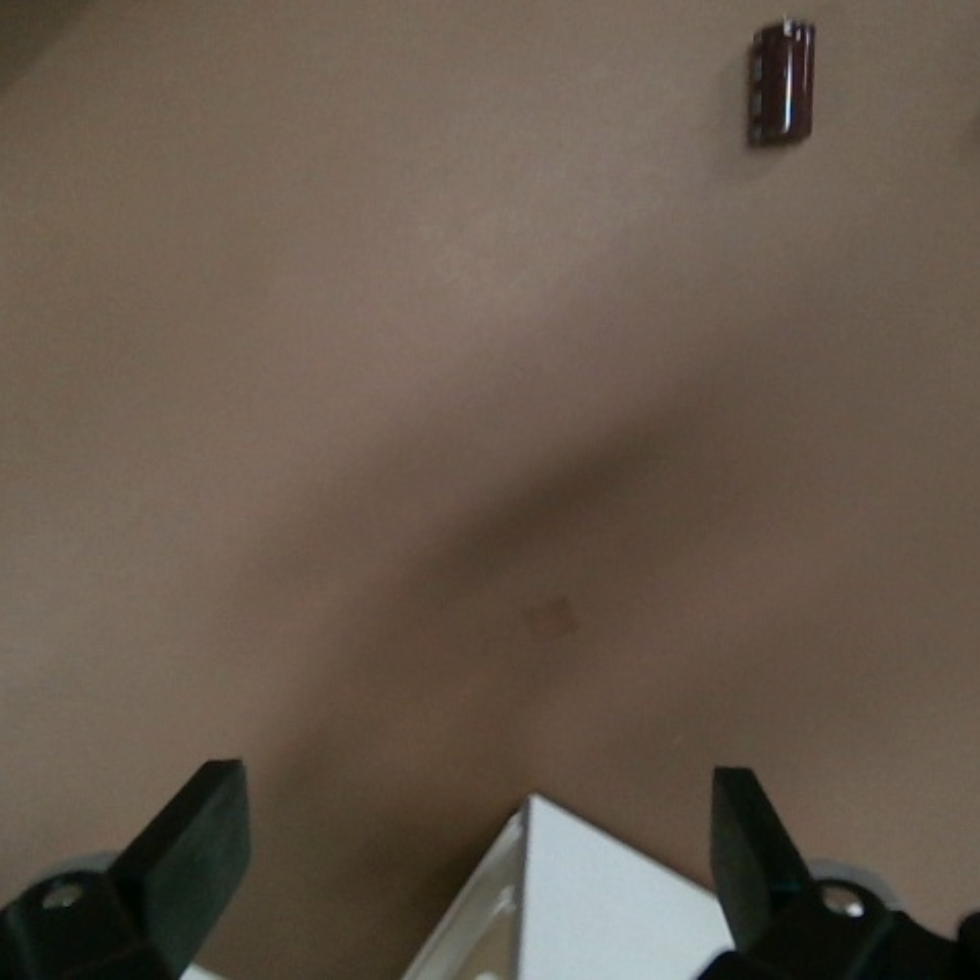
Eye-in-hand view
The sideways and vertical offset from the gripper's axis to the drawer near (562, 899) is 27 mm to the right and 195 mm down.
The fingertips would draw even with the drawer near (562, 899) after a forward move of 250 mm.
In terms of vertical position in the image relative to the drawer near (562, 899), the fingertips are further up.
